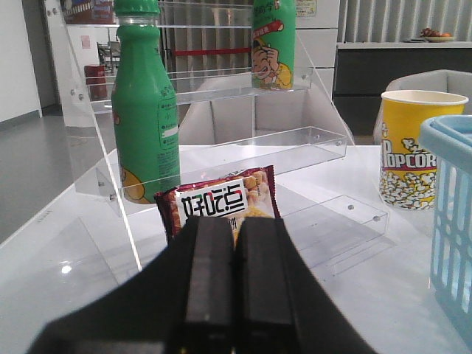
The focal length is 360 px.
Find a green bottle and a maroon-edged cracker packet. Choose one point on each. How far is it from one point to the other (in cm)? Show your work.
Green bottle: at (144, 110), depth ≈ 35.2 cm
Maroon-edged cracker packet: at (220, 203), depth ≈ 37.3 cm
Difference in the image plane ≈ 11.8 cm
Depth difference = 37.3 - 35.2 = 2.1 cm
Straight-line distance = √(difference in the image plane² + depth difference²) = √(11.8² + 2.1²) = 12.0 cm
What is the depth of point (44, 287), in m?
0.414
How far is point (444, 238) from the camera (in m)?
0.358
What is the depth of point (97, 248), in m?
0.491
